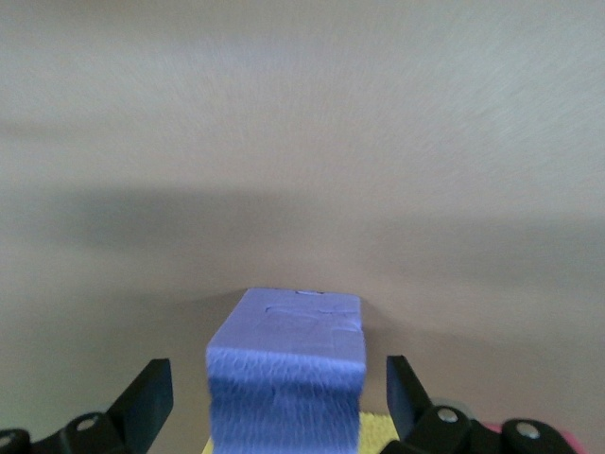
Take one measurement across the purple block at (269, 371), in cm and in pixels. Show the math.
Physical size ≈ 5.9 cm
Opposite edges: (208, 371), (365, 371)
Size in pixels = 365 − 208 = 157 px
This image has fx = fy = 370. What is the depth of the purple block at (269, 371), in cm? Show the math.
Distance from the camera = focal length × physical size / size in pixels = 370 × 5.9 / 157 = 13.9 cm
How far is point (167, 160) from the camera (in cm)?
19.0
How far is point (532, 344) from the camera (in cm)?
18.7
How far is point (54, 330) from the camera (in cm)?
22.0
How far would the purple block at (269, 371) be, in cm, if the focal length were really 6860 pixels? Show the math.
Distance from the camera = focal length × physical size / size in pixels = 6860 × 5.9 / 157 = 257.8 cm
